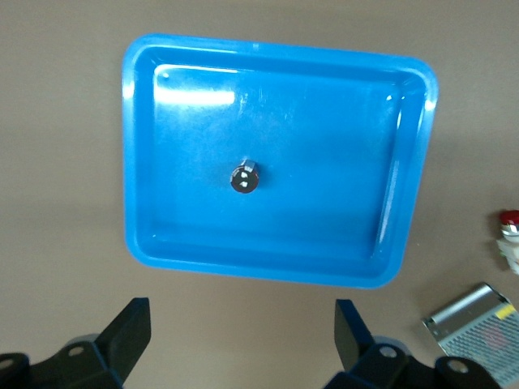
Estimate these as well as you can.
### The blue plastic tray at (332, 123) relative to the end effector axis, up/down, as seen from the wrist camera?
131 mm up

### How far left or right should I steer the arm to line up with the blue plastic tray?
92 mm to the right

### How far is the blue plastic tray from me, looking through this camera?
366 mm

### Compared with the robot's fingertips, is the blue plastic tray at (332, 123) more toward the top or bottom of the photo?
top

